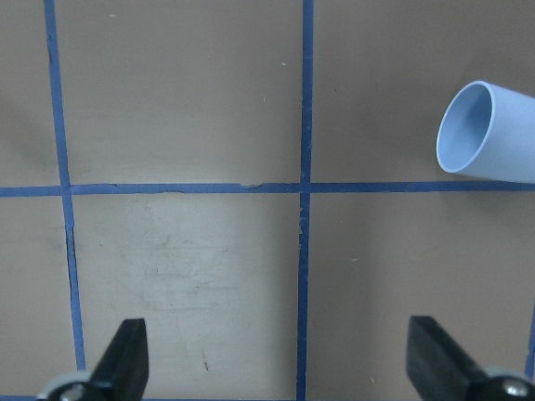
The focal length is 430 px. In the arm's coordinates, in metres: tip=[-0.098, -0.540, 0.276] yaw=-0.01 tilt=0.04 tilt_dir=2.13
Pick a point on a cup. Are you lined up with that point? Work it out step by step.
Cup: at (465, 144)
Where the gripper would land: (268, 211)
Error right in the image ≈ 0.176 m
Error up in the image ≈ 0.063 m
Image right, in the arm's axes = (cos(yaw), sin(yaw)) = (cos(-0.01), sin(-0.01)) = (1.000, -0.010)
Image up, in the arm's axes = (-sin(yaw), cos(yaw)) = (0.010, 1.000)
Move = error right × image right + error up × image up = 0.176 × (1.000, -0.010) + 0.063 × (0.010, 1.000) = (0.177, 0.061) m
Goal = tip + move = (-0.098, -0.540) + (0.177, 0.061) = (0.079, -0.479) m
Length of the move = √(0.177² + 0.061²) = 0.187 m
Lined up (within 0.02 m)? 0.187 ≥ 0.02, so no
